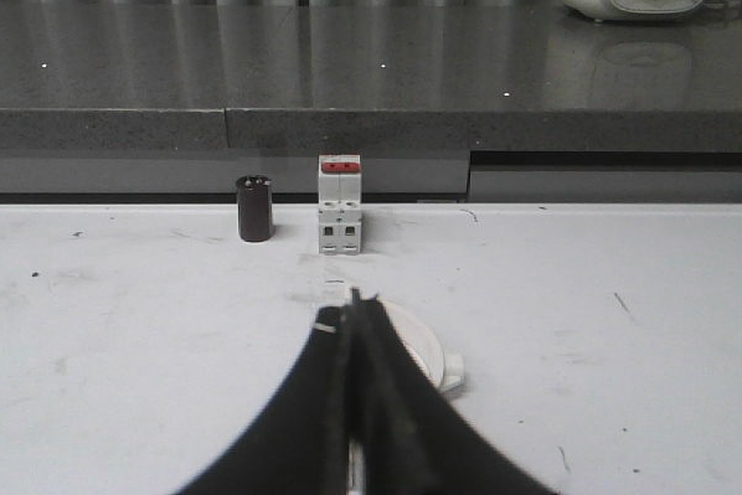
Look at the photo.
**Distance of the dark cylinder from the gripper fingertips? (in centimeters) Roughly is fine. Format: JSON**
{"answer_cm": 40}

